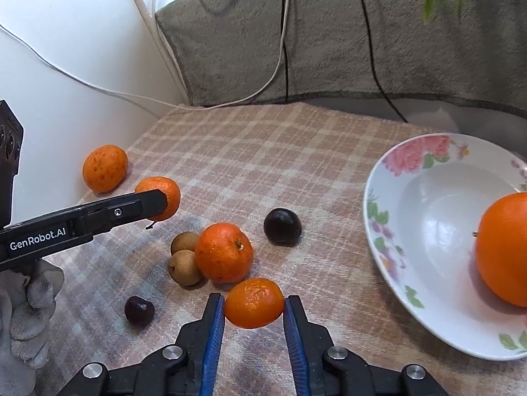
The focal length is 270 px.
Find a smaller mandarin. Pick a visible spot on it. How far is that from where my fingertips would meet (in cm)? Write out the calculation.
Where the fingertips would meet: at (253, 308), depth: about 12.9 cm
Smaller mandarin: at (255, 302), depth: about 11.2 cm
Forward = object depth - fingertip depth = 11.2 - 12.9 = -1.7 cm
Right of the fingertips: about 0.1 cm
Down from the fingertips: about -0.7 cm
Distance = sqrt(forward^2 + right^2 + down^2) = sqrt((-1.7)^2 + 0.1^2 + (-0.7)^2) = 1.8 cm
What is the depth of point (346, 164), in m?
0.226
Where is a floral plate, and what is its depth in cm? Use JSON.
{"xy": [413, 205], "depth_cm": 16.3}
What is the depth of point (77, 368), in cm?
17.2
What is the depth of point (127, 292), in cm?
20.9
